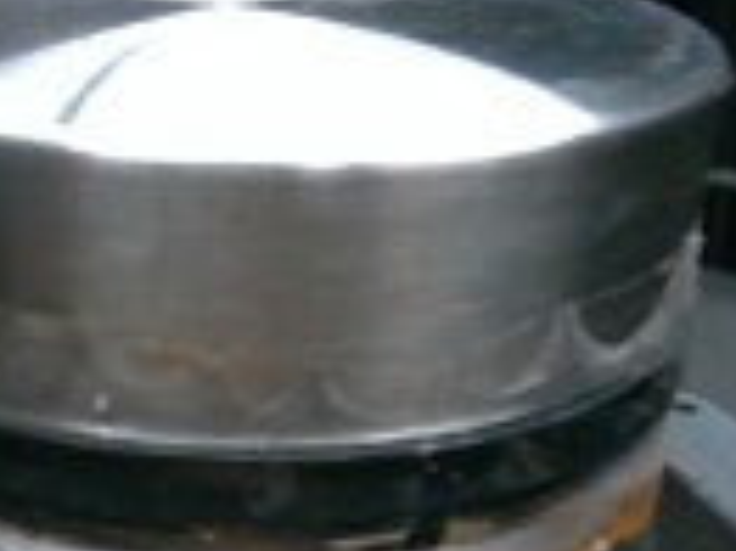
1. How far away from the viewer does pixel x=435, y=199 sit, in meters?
0.05m.
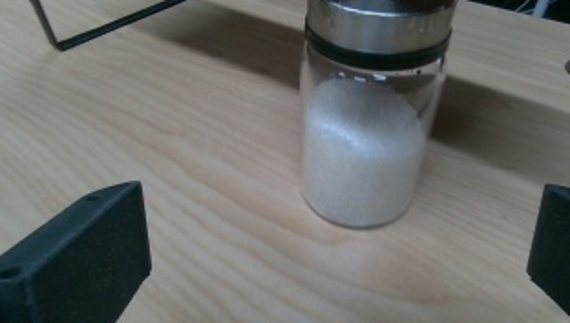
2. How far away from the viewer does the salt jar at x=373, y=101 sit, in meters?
0.15m.
